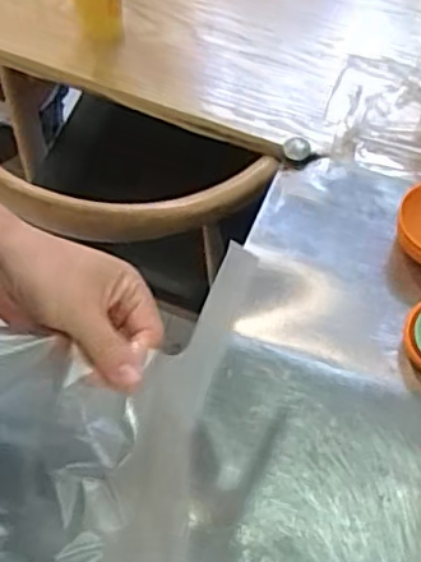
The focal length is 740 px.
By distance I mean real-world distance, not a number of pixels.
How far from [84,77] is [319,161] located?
13.84 inches

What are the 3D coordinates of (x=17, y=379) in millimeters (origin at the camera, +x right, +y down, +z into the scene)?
(-118, 62, 458)

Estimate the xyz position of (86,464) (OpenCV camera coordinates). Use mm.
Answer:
(-73, 109, 434)

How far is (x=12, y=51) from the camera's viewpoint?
1058mm

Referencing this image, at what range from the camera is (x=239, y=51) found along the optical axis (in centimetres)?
103.9

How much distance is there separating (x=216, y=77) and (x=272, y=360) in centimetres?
43.3

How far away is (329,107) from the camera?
0.95 meters

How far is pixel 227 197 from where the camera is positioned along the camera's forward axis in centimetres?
96.5

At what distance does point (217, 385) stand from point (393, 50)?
53.4cm

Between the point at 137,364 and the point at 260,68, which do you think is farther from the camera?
the point at 260,68

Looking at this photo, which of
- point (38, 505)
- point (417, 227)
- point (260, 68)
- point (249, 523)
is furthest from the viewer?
point (260, 68)

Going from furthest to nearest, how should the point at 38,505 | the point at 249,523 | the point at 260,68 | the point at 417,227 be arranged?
the point at 260,68
the point at 417,227
the point at 249,523
the point at 38,505

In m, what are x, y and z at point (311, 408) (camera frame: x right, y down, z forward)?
(0.107, 0.133, 0.757)

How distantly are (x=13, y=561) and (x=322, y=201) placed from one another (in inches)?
22.69

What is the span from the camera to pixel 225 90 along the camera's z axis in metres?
1.01

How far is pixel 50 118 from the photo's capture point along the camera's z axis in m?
1.74

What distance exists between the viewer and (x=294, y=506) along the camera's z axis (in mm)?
710

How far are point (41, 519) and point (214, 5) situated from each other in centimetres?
85.4

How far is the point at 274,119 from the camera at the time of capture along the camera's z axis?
97.8cm

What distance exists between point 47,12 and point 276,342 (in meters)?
0.60

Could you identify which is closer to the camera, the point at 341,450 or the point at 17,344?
the point at 17,344

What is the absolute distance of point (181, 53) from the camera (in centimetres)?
104.6

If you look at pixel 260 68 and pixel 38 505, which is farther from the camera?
pixel 260 68
